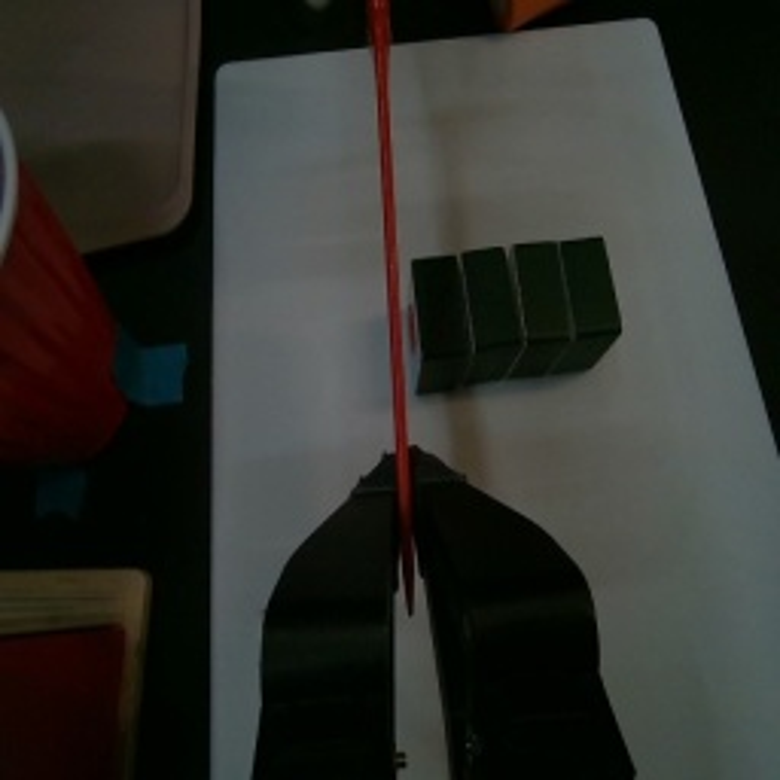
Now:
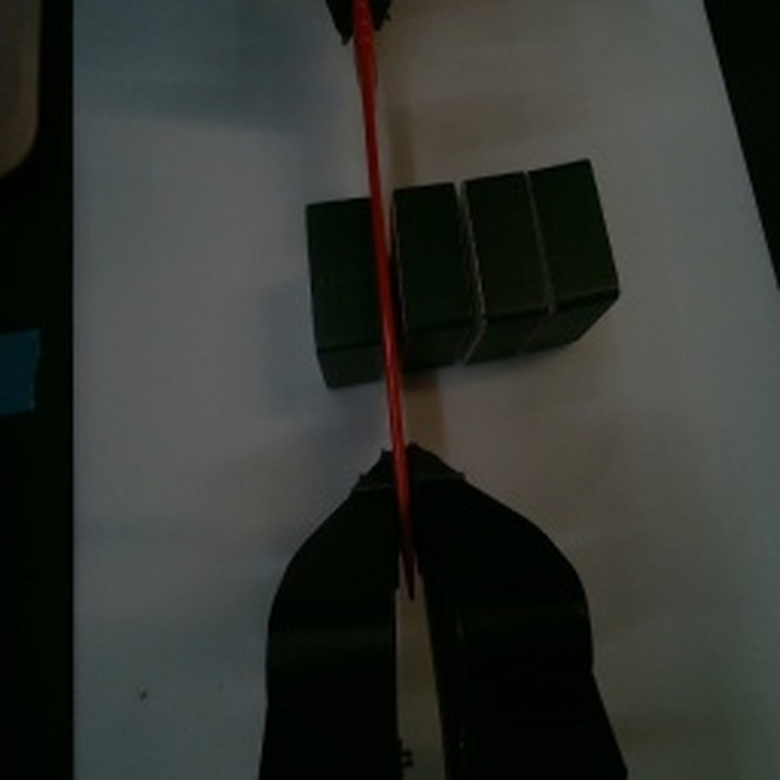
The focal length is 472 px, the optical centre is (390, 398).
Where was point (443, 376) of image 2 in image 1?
[491, 389]
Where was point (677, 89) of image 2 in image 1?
[667, 187]
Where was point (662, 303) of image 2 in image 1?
[658, 343]
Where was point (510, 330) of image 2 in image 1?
[543, 352]
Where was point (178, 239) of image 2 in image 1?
[291, 281]
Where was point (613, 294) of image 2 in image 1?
[617, 330]
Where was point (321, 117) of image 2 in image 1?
[398, 198]
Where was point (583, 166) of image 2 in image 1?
[598, 240]
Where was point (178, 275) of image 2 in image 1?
[291, 308]
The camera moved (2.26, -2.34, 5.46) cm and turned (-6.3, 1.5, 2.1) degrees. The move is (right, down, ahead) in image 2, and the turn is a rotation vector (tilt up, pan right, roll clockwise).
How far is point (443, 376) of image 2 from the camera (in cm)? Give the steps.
Match in image 1: (491, 389)
Lens distortion: small
Corrected for the turn = (491, 389) rotated by (6.3, -1.5, -2.1) degrees = (478, 333)
Parallax in y = 333 - 376 = -43 px
Pixels from centre = 333 - 398 = -65 px
Depth = (focal length * move down - pixels from centre * move ahead) / parallax = (472 * (-2.34) - (-65) * 5.46) / (-43) = (-1104.48 - (-354.9)) / (-43) = -749.58 / (-43) = 17.4 cm
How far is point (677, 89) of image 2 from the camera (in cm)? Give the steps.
Match in image 1: (667, 187)
Lens distortion: small, but non-square pixels can throw off triangulation
Estimated depth ≈ 19.3 cm
